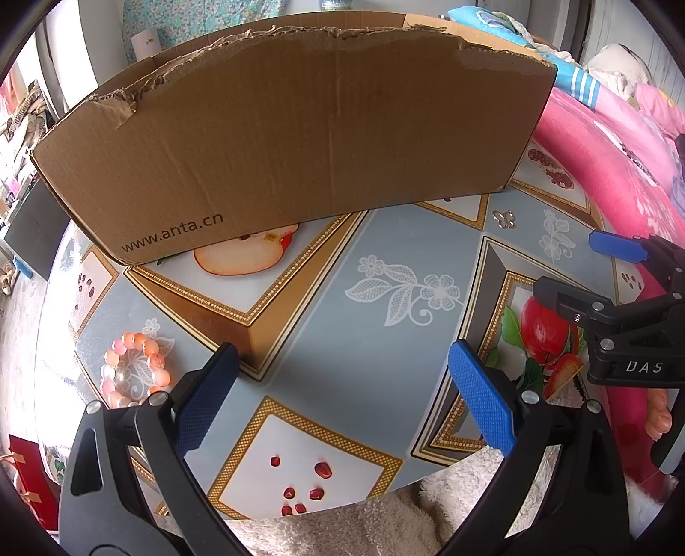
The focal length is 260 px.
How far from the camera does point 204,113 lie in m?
0.081

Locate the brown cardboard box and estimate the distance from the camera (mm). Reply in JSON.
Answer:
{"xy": [296, 141], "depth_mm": 108}

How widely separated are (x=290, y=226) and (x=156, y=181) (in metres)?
0.084

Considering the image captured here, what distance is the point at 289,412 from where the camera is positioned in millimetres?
102

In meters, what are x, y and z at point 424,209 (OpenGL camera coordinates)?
(0.053, 0.041, -0.164)

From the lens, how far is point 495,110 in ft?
0.357

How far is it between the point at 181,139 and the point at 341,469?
0.157 metres

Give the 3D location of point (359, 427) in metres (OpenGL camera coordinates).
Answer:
(0.007, -0.067, -0.099)

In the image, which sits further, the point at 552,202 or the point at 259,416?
the point at 552,202

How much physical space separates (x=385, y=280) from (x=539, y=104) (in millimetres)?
151

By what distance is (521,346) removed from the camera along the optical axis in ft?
0.374

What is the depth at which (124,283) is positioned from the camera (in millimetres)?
136

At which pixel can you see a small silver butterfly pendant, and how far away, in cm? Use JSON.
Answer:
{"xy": [504, 218], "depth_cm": 16.2}

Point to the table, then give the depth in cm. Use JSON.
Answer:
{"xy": [377, 324], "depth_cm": 12.4}

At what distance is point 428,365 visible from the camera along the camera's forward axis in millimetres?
113

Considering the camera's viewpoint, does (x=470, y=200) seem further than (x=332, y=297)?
Yes

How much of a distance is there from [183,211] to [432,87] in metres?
0.141

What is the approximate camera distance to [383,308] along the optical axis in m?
0.129

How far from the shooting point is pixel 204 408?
0.075 m

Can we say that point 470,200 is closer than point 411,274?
No
